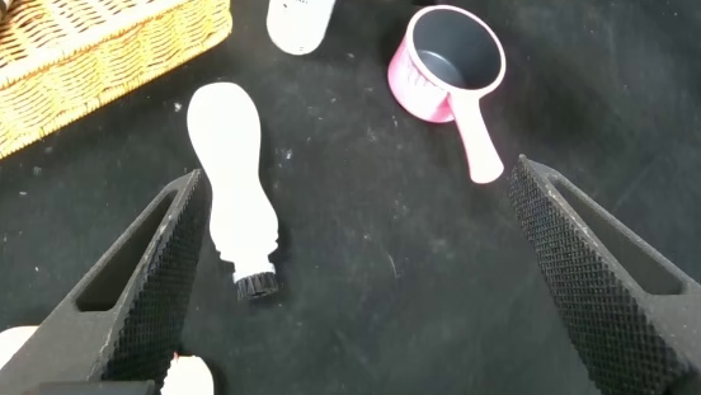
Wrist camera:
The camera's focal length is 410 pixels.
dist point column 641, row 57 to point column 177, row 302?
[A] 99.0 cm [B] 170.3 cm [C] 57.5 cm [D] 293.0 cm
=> [C] 57.5 cm
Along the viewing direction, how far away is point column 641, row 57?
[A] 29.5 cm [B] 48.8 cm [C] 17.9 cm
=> [B] 48.8 cm
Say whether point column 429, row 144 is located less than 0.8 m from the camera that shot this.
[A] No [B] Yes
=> [B] Yes
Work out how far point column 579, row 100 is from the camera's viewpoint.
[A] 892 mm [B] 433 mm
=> [B] 433 mm
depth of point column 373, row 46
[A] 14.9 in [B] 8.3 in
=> [A] 14.9 in
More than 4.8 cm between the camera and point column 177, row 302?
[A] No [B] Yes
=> [B] Yes
